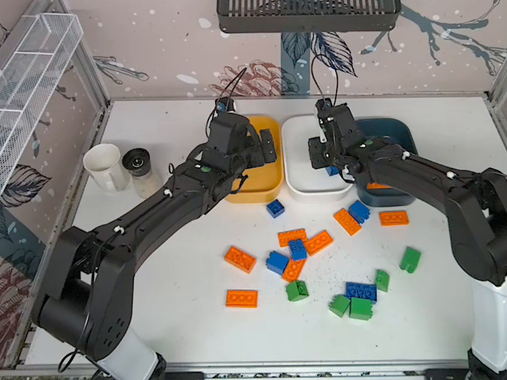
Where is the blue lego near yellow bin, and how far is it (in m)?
(275, 207), 0.979 m
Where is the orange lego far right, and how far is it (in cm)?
(386, 218), 97.2 cm
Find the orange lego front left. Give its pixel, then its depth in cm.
(238, 298), 85.3 cm
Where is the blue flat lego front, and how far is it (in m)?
(353, 289), 0.854 m
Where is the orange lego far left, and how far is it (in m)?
(239, 258), 0.905 m
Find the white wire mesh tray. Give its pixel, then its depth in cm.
(12, 92), 81.1 cm
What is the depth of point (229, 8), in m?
0.954
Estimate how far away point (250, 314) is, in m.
0.843
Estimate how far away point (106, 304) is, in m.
0.441
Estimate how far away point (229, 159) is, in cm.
68.4
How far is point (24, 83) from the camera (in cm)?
83.4
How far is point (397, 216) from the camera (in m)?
0.972
